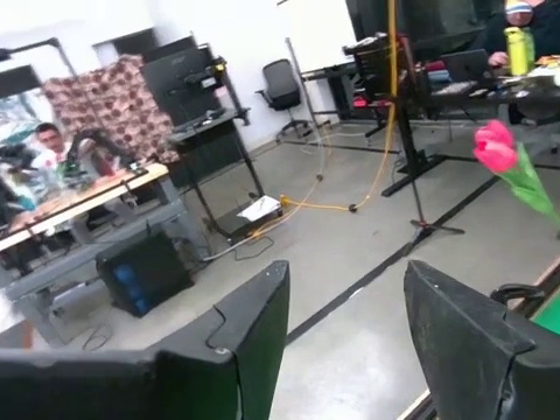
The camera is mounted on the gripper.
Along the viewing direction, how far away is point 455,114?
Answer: ~3.595 m
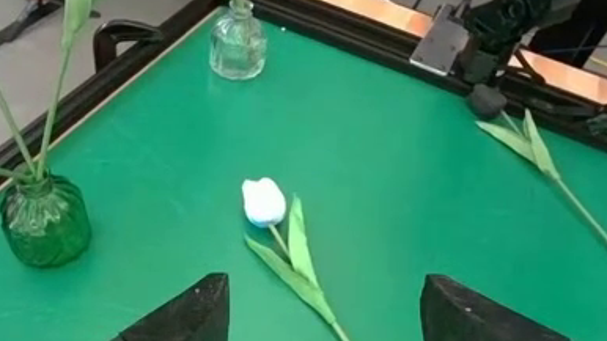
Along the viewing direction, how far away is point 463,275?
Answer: ~0.471 m
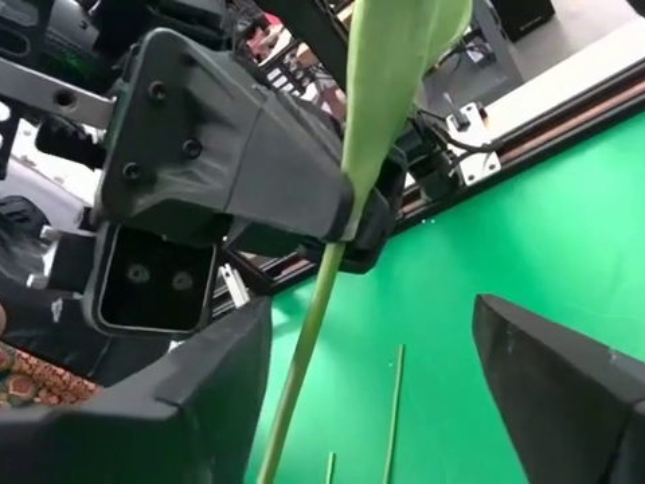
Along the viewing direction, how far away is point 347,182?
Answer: ~0.106 m
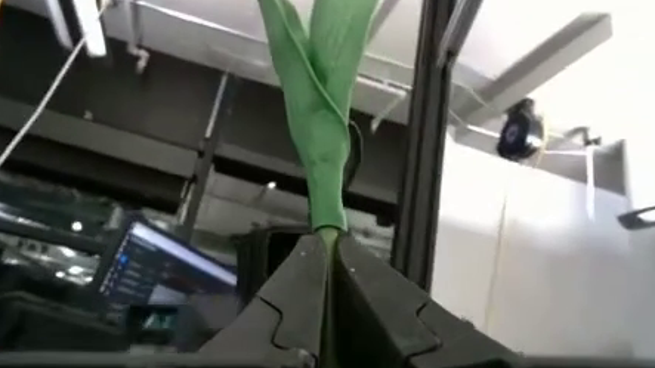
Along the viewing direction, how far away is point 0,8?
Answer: ~2.881 m
